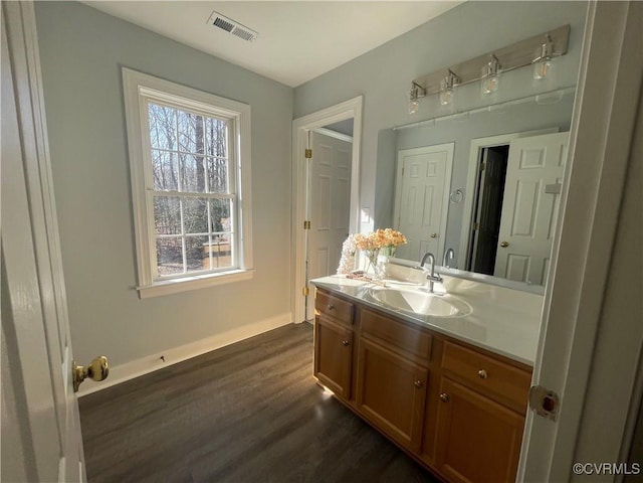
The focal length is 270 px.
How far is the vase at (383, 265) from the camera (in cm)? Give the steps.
Opposite edges: (384, 254), (381, 279)
Actual size ≈ 17.7 cm
Apparent size = √((384 − 381)² + (279 − 254)²) = 25 px
Depth = focal length × actual size / apparent size = 270 × 17.7 / 25 = 191.2 cm
